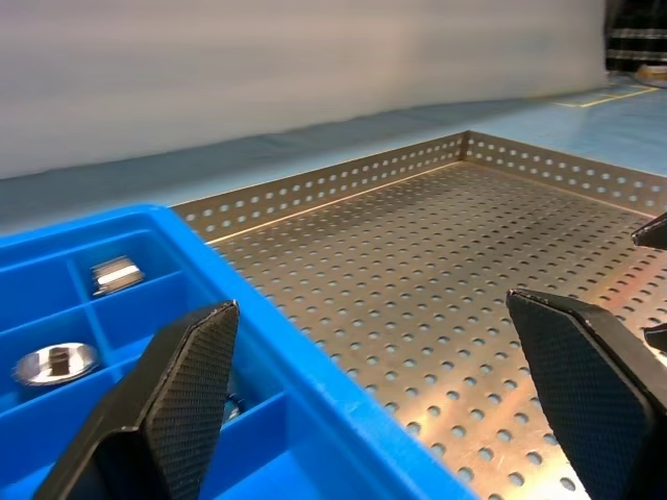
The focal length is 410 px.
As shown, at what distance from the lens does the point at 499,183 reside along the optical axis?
464 millimetres

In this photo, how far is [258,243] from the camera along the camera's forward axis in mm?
352

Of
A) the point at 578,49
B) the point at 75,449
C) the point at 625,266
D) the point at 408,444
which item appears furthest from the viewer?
the point at 578,49

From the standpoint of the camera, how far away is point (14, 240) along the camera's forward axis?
0.744 ft

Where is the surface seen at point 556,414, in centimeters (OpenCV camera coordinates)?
(4.6, 3.4, 8.4)

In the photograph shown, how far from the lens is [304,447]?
0.525 ft

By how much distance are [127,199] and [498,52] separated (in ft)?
2.523

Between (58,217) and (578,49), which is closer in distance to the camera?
(58,217)

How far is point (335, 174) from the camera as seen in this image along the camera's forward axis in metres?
0.412

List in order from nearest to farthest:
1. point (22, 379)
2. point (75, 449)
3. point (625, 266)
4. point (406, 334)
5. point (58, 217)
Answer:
1. point (75, 449)
2. point (22, 379)
3. point (406, 334)
4. point (625, 266)
5. point (58, 217)

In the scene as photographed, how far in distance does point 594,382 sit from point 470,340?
18.4 cm

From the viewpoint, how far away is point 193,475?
0.073 m

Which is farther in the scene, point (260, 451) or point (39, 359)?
point (39, 359)

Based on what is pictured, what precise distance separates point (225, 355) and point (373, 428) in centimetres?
6.1

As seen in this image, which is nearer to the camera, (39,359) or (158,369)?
(158,369)

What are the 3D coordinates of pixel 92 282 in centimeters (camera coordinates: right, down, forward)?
(-14.7, 1.8, 24.5)

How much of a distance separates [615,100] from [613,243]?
2.321 feet

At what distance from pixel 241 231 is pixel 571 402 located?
12.61 inches

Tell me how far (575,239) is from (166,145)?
0.496 meters

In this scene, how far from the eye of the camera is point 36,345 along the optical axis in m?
0.197

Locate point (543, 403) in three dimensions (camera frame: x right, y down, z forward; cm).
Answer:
(4.6, 3.4, 9.0)

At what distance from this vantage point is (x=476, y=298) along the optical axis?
28.2 cm

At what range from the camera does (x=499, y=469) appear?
0.178m
